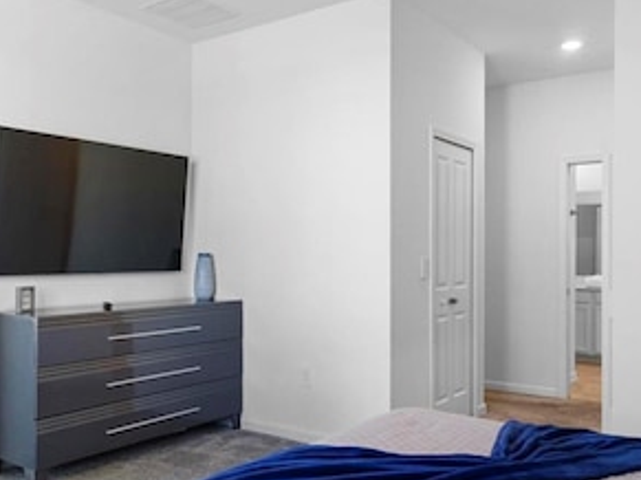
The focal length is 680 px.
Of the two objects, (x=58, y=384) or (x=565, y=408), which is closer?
(x=58, y=384)

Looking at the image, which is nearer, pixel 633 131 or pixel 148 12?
pixel 633 131

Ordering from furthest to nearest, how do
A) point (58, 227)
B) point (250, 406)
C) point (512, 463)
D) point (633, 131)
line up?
1. point (250, 406)
2. point (58, 227)
3. point (633, 131)
4. point (512, 463)

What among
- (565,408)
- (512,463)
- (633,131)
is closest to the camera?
(512,463)

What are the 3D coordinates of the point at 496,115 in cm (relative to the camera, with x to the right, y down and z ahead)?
(165, -116, 666)

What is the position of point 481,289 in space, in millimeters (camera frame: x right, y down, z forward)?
(1265, 405, 5480)

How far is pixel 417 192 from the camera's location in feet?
14.8

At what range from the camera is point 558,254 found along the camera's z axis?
20.4 feet

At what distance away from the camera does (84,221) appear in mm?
4203

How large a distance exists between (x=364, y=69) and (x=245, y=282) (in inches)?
65.1

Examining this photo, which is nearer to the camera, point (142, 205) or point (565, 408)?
point (142, 205)

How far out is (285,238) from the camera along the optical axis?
4.62m

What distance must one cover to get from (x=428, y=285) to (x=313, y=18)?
191 centimetres

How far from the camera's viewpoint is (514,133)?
6.56 m

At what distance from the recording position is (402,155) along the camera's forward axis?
4341 mm

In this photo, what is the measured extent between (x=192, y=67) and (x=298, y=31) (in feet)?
3.09

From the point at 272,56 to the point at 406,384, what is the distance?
2.38 m

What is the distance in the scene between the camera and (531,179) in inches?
253

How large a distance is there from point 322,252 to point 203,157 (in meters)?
1.23

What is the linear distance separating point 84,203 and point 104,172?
25 cm

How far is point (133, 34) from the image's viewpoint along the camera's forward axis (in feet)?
15.2

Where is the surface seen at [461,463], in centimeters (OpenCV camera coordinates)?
(39, 63, 190)

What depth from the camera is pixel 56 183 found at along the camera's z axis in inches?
159
